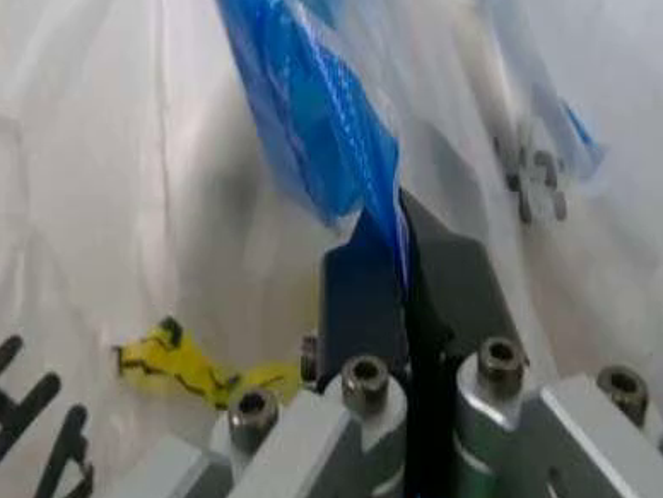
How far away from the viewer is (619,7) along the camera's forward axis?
279 millimetres

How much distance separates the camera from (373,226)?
0.119 m

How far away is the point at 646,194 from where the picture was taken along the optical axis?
30.1 centimetres

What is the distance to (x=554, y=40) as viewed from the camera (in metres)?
0.293

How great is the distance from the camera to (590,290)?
26.8cm

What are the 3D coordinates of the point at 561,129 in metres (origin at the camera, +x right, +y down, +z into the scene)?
(0.113, -0.044, 0.270)

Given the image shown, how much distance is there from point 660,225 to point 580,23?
95mm

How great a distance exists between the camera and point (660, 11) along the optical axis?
10.73 inches

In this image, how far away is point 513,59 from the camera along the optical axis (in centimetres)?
27.4

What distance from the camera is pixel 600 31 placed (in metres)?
0.285

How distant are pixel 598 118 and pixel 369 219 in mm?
230

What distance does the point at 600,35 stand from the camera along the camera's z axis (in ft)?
0.938

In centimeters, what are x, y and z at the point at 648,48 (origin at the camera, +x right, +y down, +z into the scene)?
(16.3, -7.7, 28.0)

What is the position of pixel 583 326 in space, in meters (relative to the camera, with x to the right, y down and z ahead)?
(0.123, 0.028, 0.272)

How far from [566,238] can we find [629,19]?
9.2cm
